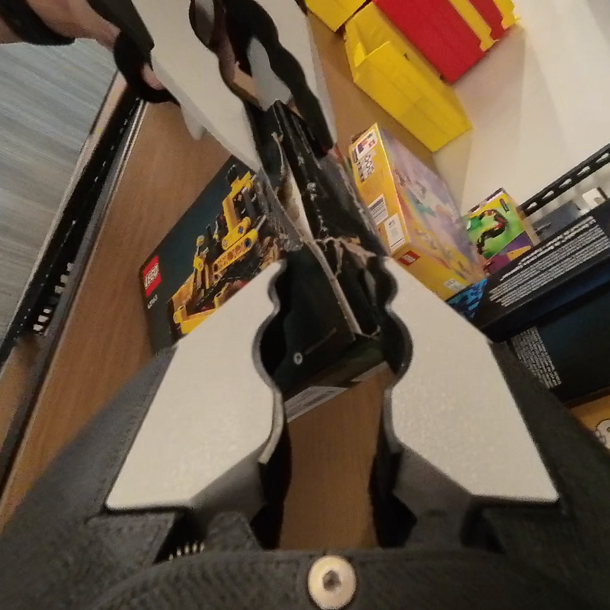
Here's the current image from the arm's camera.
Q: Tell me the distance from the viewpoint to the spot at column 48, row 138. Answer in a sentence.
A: From the lens, the spot at column 48, row 138 is about 1.776 meters away.
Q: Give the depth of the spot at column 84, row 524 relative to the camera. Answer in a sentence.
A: The spot at column 84, row 524 has a depth from the camera of 0.064 meters.
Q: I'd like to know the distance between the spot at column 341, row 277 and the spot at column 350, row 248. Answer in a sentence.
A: A string stretched from the spot at column 341, row 277 to the spot at column 350, row 248 would measure 0.014 meters.
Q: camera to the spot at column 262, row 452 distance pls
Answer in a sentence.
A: Along the camera's viewing axis, the spot at column 262, row 452 is 0.072 meters out.
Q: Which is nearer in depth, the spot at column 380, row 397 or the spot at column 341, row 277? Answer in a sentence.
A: Measured from the camera, the closer of the spot at column 380, row 397 and the spot at column 341, row 277 is the spot at column 341, row 277.
